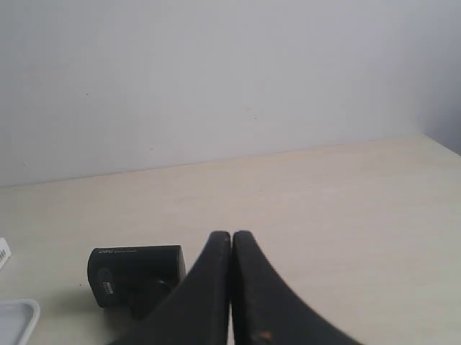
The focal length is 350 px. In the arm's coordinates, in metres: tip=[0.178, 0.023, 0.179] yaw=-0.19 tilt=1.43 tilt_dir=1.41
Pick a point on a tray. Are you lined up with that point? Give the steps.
Tray: pixel (16, 320)
Where the gripper would land if lowered vertically: below the picture
Offset right in the picture ≈ -0.256 m
Offset up in the picture ≈ 0.163 m
Picture right, in the arm's axes = (cos(yaw), sin(yaw)) = (cos(-0.19), sin(-0.19)) = (0.982, -0.189)
Picture up, in the arm's axes = (-sin(yaw), cos(yaw)) = (0.189, 0.982)
Move = offset right · picture right + offset up · picture up = -0.256 · (0.982, -0.189) + 0.163 · (0.189, 0.982) = (-0.221, 0.208) m
Goal = tip + move = (0.178, 0.023) + (-0.221, 0.208) = (-0.043, 0.231) m
Distance to move = √((-0.221)² + 0.208²) = 0.303 m
Lined up (within 0.02 m)? 0.303 ≥ 0.02, so no
